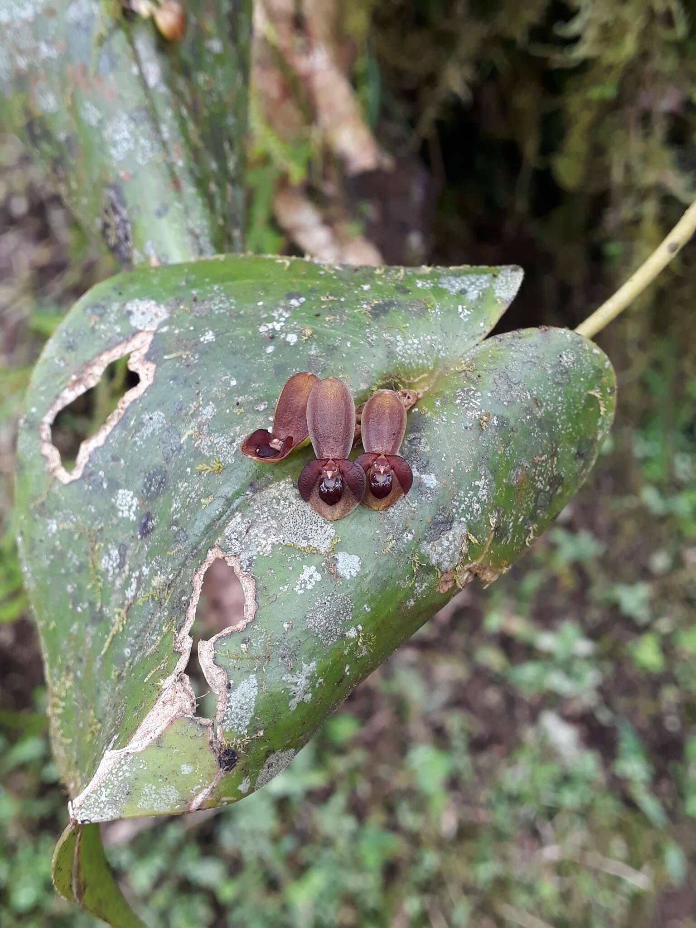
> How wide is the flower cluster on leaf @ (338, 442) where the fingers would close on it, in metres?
roughly 0.025 metres
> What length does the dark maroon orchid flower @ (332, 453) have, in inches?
roughly 0.9 inches
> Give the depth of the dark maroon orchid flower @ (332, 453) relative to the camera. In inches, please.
roughly 5.0 inches
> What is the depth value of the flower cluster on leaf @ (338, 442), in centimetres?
roughly 12.7 centimetres
